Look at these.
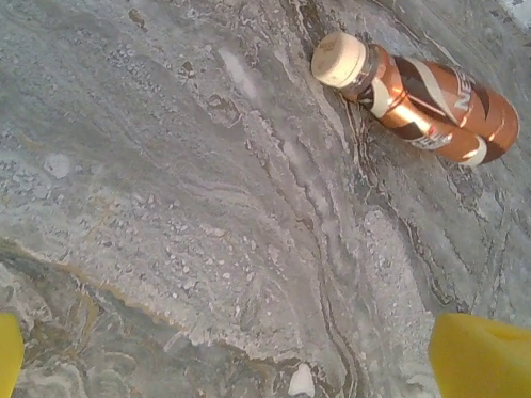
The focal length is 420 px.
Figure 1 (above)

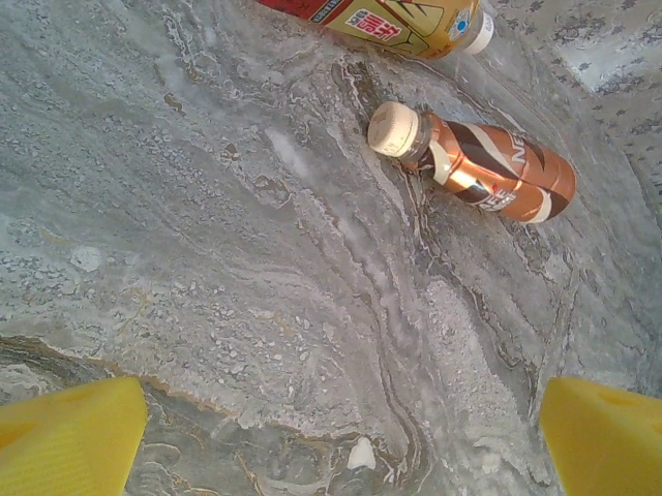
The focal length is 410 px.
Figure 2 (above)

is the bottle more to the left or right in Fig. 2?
right
